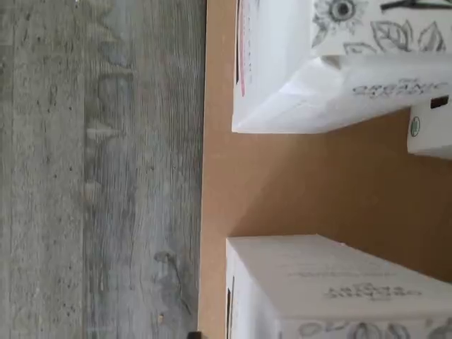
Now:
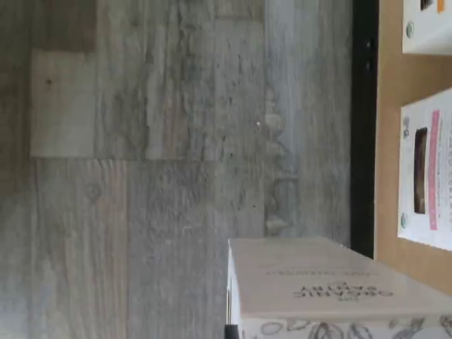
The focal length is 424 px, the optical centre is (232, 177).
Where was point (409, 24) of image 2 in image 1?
out of view
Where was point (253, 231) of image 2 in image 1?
[69, 141]
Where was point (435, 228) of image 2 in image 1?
[245, 89]
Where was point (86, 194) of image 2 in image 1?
out of view
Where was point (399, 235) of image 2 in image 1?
[234, 128]
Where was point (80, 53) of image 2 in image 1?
out of view
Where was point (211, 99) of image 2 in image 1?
out of view
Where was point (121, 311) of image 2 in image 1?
out of view
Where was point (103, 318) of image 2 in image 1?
out of view
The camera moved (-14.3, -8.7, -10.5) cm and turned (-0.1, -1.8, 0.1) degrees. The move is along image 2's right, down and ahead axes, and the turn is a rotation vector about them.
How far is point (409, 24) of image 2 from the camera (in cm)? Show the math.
Same point in image 1: out of view, so can't triangulate
Estimated depth: about 38.5 cm
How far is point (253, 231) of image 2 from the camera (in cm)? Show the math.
Same point in image 1: (69, 141)
Lens distortion: small
Corrected for the turn = (69, 141) rotated by (0.1, 1.8, -0.1) degrees = (84, 141)
Parallax in x = 84 - 253 = -169 px
Pixels from centre = 84 - 232 = -148 px
Depth = (focal length * move right - pixels from centre * move ahead) / parallax = (424 * (-14.3) - (-148) * (-10.5)) / (-169) = (-6063.2 - 1554) / (-169) = -7617.2 / (-169) = 45.1 cm
